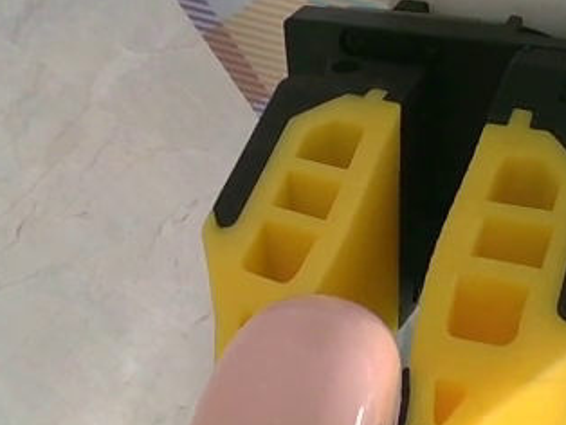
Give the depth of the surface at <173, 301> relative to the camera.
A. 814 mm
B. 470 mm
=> B
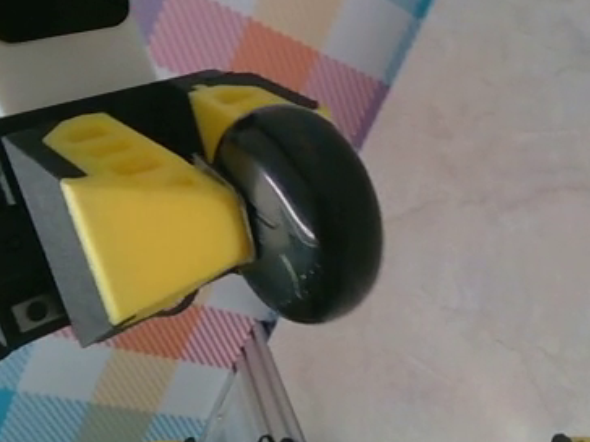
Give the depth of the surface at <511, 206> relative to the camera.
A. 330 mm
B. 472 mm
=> B
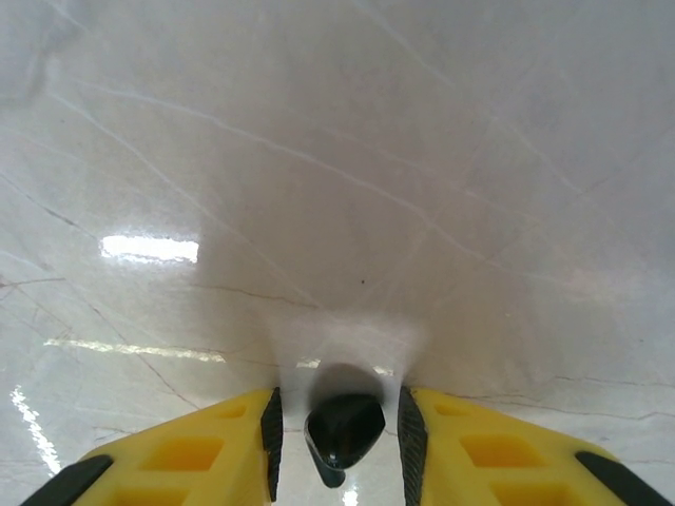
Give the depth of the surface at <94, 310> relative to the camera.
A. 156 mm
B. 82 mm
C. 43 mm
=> B
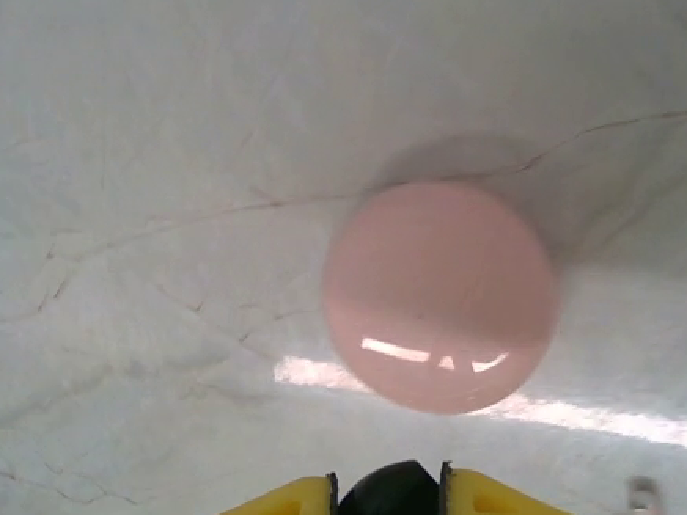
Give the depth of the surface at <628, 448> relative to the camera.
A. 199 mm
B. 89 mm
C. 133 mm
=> C
